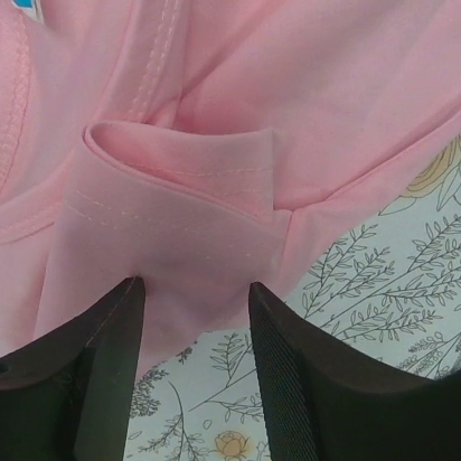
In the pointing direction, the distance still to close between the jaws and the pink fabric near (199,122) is 0.049 m.
